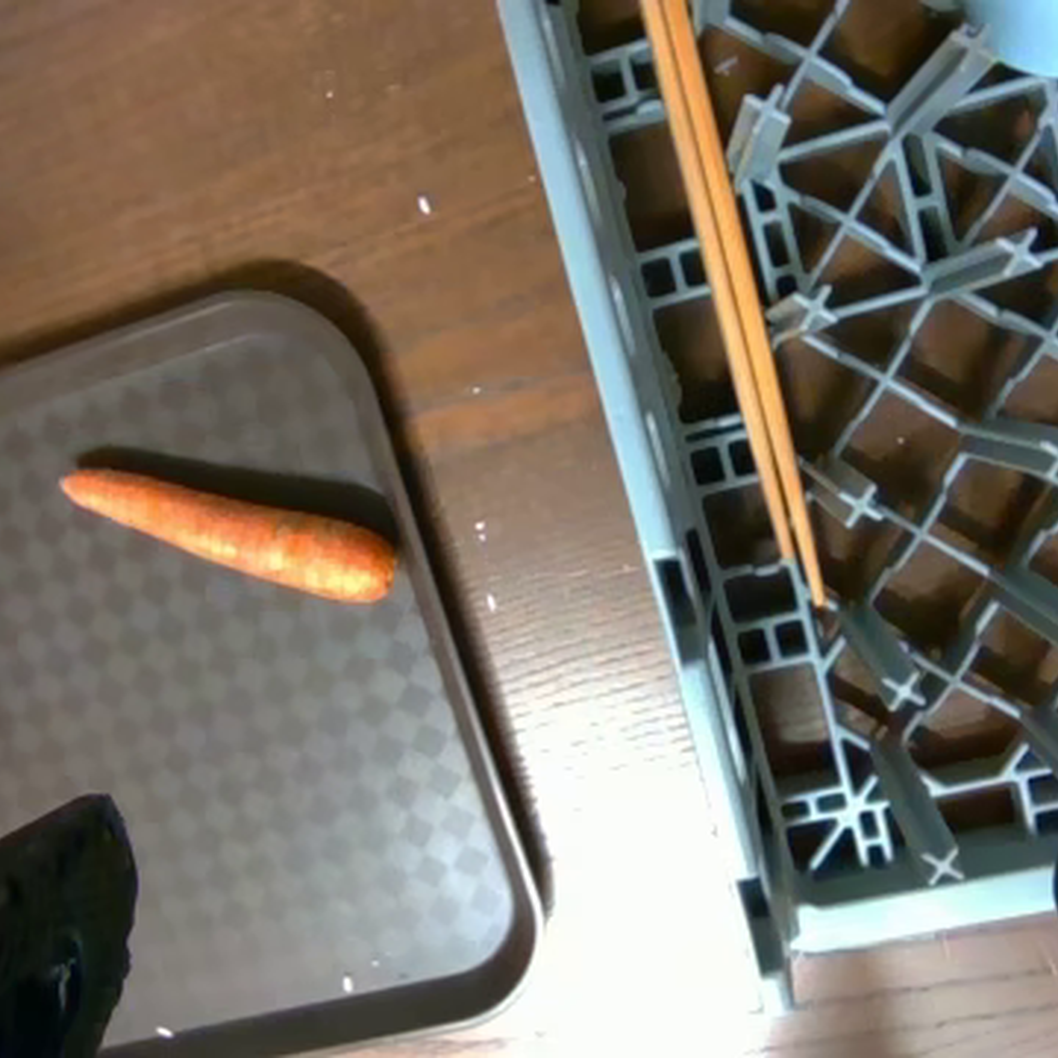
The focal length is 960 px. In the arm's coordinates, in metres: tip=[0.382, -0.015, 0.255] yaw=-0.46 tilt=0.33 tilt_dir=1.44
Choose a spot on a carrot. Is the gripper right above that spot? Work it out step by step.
Carrot: at (310, 553)
Going straight down, the gripper lands at: (643, 582)
Gap right in the image ≈ -0.125 m
Gap up in the image ≈ -0.007 m (measured parallel to the ground, though from here the point appears above the landing spot)
Image right, in the arm's axes = (cos(yaw), sin(yaw)) = (cos(-0.46), sin(-0.46)) = (0.896, -0.444)
Image up, in the arm's axes = (-sin(yaw), cos(yaw)) = (0.444, 0.896)
Move = gap right · image right + gap up · image up = -0.125 · (0.896, -0.444) + (-0.007) · (0.444, 0.896) = (-0.115, 0.049) m
New position = tip + move = (0.382, -0.015) + (-0.115, 0.049) = (0.267, 0.034) m
Length of the move = √((-0.115)² + 0.049²) = 0.125 m
Lined up (within 0.02 m)? 0.125 ≥ 0.02, so no
